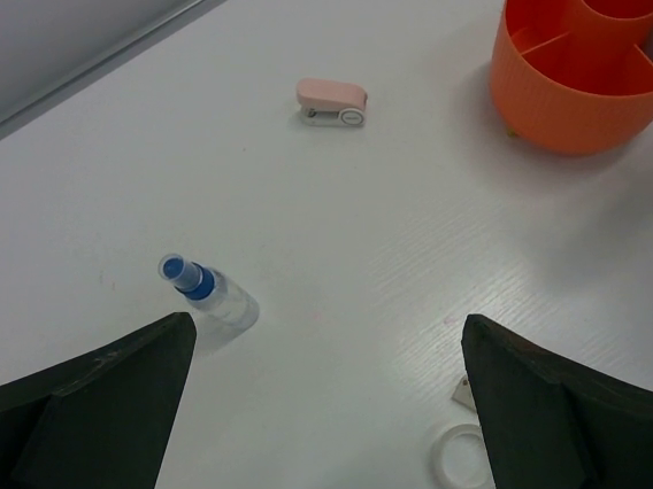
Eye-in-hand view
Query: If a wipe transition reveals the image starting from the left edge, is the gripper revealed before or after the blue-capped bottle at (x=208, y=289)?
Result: after
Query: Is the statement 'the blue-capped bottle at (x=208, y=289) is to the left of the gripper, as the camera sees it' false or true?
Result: true
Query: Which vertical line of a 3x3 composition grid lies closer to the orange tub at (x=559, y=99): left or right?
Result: right
